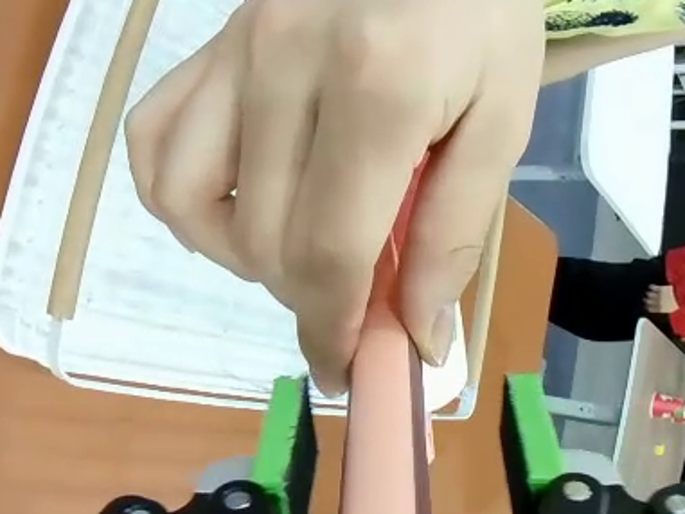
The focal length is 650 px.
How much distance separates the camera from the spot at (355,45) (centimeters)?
14.8 cm
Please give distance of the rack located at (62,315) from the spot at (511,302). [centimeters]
75.8 cm
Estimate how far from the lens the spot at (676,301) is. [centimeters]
191.5 cm
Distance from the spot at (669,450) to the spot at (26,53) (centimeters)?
247.9 cm
